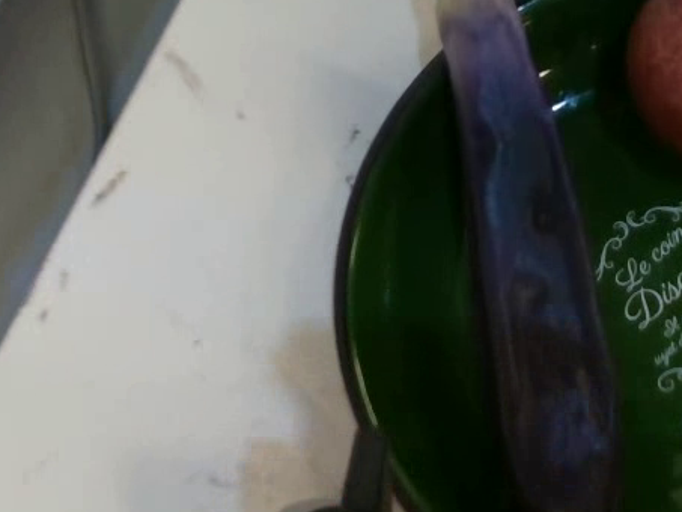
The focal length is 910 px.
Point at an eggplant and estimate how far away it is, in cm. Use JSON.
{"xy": [556, 390], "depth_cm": 28.0}
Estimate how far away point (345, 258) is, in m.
0.32
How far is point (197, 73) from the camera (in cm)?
36.8
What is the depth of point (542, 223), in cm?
28.7
